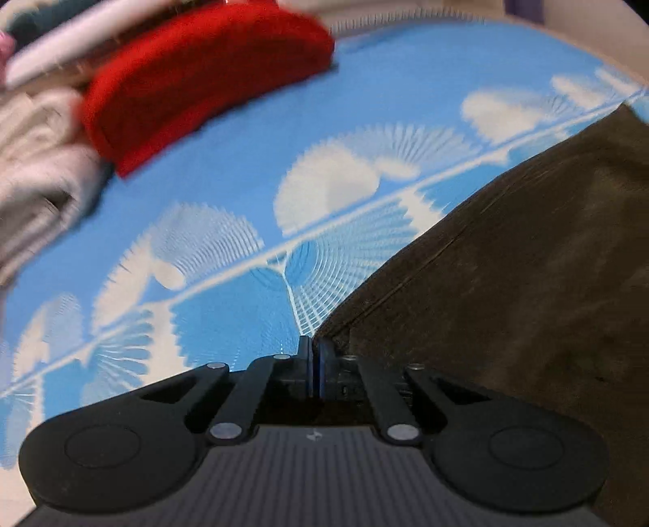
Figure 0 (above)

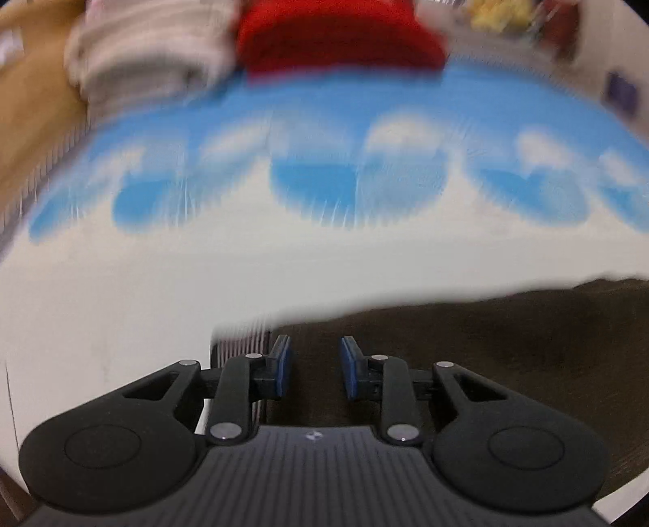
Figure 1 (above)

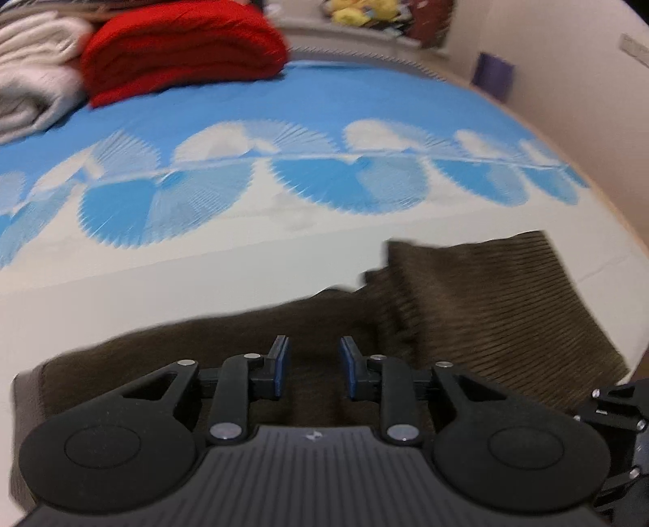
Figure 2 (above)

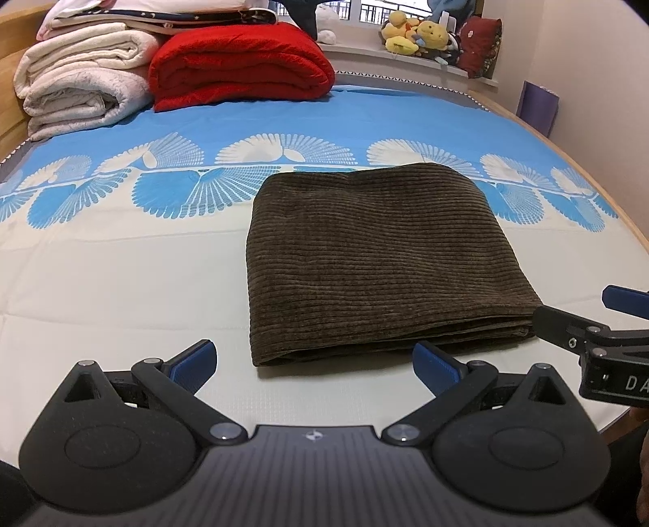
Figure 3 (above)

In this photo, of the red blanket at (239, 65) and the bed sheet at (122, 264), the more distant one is the red blanket.
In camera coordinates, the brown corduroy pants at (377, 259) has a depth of 30 cm.
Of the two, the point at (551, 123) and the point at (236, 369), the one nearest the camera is the point at (236, 369).
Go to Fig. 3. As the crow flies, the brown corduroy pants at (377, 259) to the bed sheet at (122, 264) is 32 cm.
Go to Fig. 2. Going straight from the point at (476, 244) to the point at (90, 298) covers 42 cm.
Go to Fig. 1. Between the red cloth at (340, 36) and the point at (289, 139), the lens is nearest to the point at (289, 139).
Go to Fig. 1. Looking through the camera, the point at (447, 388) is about 8 cm away.
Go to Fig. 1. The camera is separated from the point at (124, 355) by 26 cm.
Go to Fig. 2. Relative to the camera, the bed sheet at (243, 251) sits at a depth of 32 cm.
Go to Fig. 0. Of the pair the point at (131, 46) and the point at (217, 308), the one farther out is the point at (131, 46).
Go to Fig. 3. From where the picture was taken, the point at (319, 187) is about 37 cm away.
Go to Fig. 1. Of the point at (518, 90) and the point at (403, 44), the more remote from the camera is the point at (518, 90).
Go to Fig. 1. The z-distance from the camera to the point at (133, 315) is 29 cm.
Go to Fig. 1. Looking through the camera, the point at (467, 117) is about 53 cm away.
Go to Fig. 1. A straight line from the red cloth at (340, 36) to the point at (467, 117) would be 37 cm long.
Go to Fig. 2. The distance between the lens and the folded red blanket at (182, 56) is 56 cm.
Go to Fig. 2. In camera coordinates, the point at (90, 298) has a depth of 25 cm.
